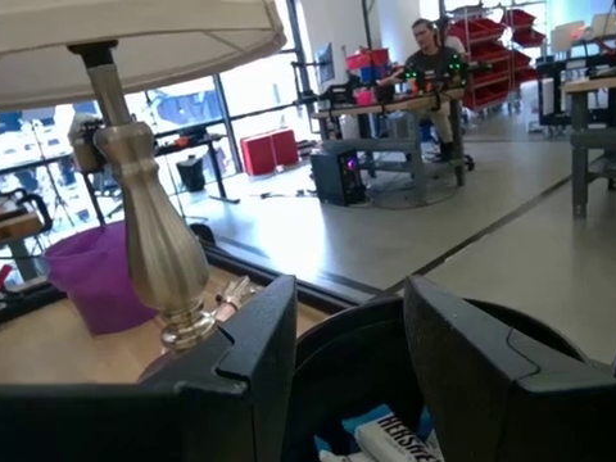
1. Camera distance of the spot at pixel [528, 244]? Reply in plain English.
From where the picture was taken, the spot at pixel [528, 244] is about 242 centimetres away.
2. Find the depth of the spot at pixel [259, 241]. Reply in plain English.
From where the picture was taken, the spot at pixel [259, 241] is about 341 centimetres away.
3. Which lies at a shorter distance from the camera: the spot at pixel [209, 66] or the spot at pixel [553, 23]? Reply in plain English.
Of the spot at pixel [209, 66] and the spot at pixel [553, 23], the one in front from the camera's view is the spot at pixel [209, 66].
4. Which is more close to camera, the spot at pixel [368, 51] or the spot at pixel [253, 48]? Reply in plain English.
The nearer to the camera, of the spot at pixel [368, 51] and the spot at pixel [253, 48], is the spot at pixel [253, 48].
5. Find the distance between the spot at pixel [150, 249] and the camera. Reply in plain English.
The spot at pixel [150, 249] sits 31 centimetres from the camera.
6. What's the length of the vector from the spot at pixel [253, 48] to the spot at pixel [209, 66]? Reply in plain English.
The straight-line distance between the spot at pixel [253, 48] and the spot at pixel [209, 66] is 4 centimetres.
